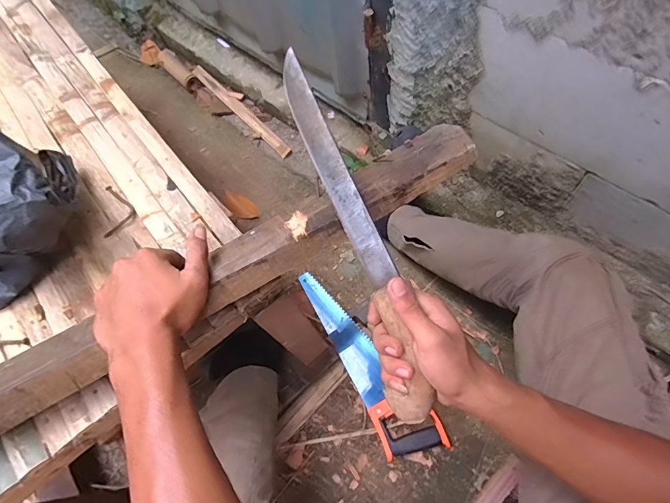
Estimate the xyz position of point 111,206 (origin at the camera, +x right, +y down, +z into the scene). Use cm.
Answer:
(-28.4, -5.7, 52.2)

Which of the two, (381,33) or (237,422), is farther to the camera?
(381,33)

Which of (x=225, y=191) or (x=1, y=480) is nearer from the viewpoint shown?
(x=1, y=480)

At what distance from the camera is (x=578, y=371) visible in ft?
1.52

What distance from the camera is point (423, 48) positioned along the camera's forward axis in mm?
695

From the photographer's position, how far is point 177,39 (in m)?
1.25

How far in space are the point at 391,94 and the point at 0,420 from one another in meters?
0.81

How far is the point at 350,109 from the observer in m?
0.99

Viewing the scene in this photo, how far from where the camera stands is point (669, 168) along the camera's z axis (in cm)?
55.2

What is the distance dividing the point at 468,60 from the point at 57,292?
2.282 feet

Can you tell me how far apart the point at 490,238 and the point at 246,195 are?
25.64 inches

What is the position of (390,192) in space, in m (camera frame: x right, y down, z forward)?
(0.061, -0.064, 0.416)

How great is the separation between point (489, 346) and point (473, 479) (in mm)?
250

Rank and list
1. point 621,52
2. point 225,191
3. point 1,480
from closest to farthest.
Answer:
point 1,480, point 621,52, point 225,191

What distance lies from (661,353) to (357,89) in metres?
0.86

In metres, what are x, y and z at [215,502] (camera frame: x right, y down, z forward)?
(-0.086, 0.182, 0.290)

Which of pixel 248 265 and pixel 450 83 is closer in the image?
pixel 248 265

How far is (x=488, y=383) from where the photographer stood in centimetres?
32.1

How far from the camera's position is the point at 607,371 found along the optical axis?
1.484ft

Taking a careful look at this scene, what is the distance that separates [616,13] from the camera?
0.46 m

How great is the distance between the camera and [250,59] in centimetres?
116.6

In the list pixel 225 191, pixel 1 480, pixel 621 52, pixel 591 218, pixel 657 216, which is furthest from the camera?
pixel 225 191

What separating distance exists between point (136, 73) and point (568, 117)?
1.27m
